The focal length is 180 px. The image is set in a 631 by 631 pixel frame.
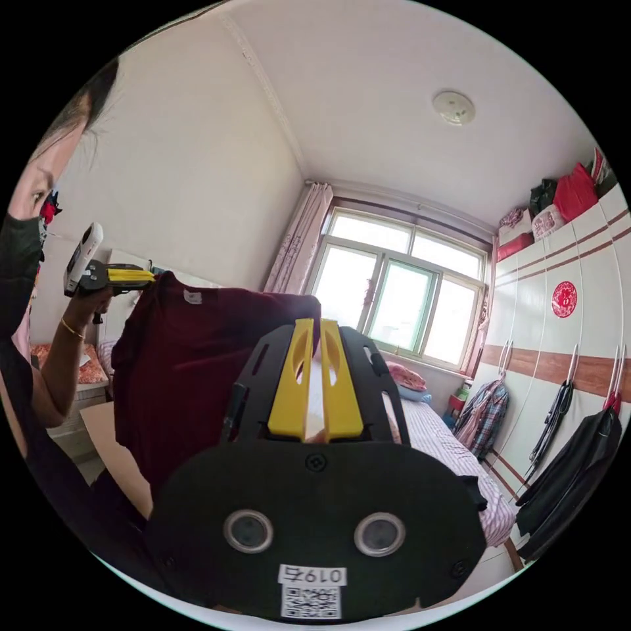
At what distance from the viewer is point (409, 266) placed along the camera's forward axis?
9.046 ft

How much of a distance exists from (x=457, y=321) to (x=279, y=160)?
374.6cm

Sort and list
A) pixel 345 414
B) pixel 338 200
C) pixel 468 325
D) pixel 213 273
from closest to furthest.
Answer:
pixel 345 414 < pixel 213 273 < pixel 468 325 < pixel 338 200

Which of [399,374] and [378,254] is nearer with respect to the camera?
[399,374]

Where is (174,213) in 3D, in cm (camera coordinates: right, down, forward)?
(-121.2, -89.0, 113.0)

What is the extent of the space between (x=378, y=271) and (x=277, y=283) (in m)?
1.610

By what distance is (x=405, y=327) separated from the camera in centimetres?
273.5

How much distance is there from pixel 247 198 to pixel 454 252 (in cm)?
332.2

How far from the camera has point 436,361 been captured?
8.424 ft

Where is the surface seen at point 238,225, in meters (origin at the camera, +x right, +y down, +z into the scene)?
(-0.931, -1.108, 1.920)

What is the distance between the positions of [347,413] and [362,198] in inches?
135.30

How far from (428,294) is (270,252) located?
8.609ft

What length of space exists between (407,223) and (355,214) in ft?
3.077

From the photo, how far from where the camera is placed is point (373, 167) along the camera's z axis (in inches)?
84.07

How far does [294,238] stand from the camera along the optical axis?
276.1 centimetres

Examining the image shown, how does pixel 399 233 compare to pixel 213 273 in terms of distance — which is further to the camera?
pixel 399 233

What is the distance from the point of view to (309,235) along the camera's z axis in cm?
275.0

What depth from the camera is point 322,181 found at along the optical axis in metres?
2.795

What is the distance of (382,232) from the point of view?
9.463 ft

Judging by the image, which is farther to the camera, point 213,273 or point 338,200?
point 338,200

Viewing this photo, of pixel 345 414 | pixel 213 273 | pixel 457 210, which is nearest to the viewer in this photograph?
pixel 345 414

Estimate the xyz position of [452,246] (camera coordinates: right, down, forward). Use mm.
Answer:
(2370, -1244, 2563)

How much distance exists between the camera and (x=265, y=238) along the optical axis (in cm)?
246.2
